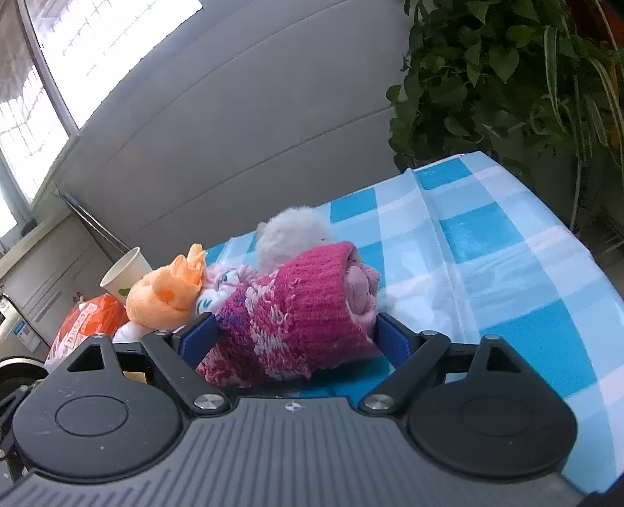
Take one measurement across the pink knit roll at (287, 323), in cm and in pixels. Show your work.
True size ≈ 4.9 cm
Edge pixels: (271, 273), (305, 378)
Size in the image = sqrt((305 - 271)^2 + (378 - 273)^2) = 110 px
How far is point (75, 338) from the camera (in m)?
0.248
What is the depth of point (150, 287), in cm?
23.7
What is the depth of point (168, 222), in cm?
93.2
